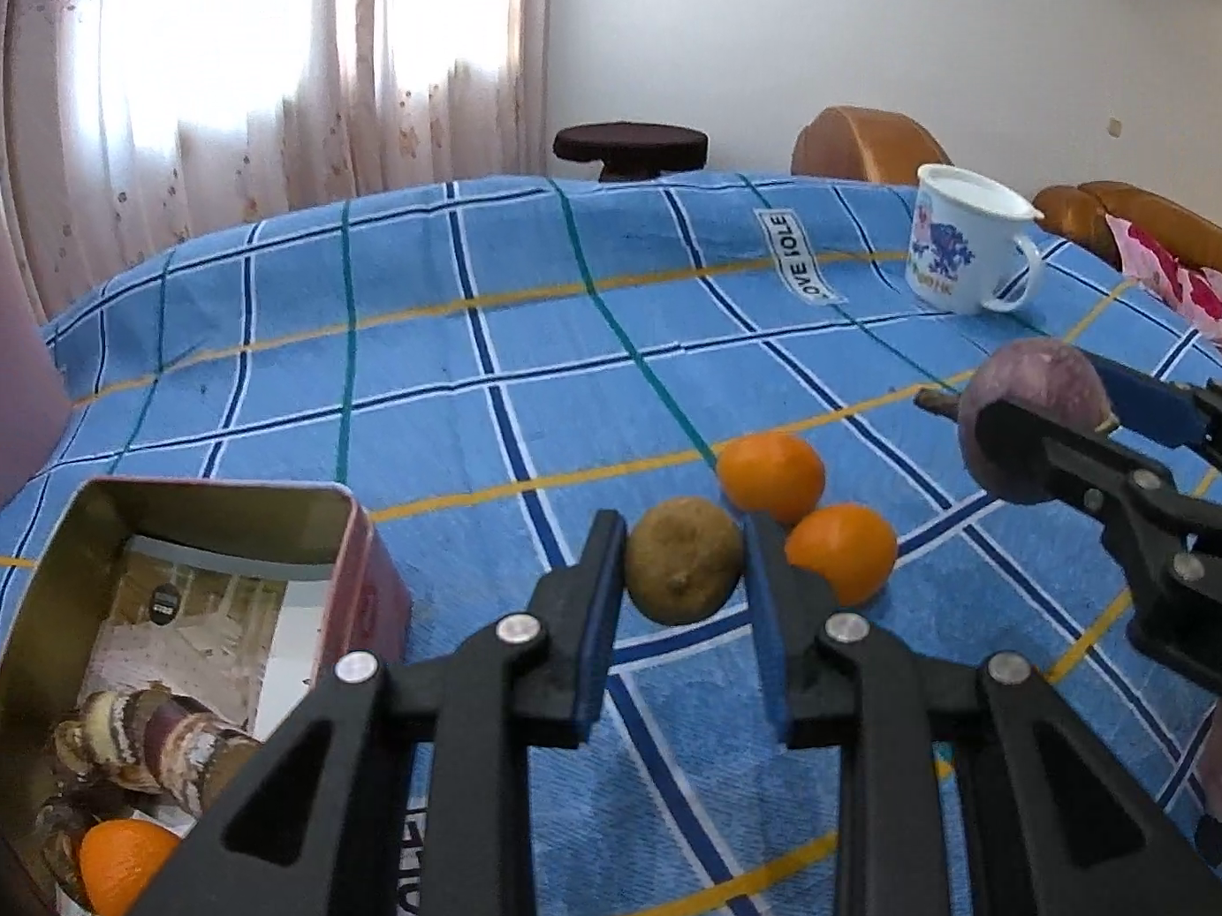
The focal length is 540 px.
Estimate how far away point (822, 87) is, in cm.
209.4
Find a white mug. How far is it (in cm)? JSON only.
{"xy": [971, 223], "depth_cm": 33.4}
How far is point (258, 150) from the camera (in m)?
0.822
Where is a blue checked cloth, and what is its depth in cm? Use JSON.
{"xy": [534, 354], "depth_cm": 28.3}
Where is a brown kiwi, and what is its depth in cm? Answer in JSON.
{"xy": [686, 545], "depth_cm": 10.6}
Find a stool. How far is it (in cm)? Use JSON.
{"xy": [633, 151], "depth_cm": 184.1}
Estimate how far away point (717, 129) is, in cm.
226.3
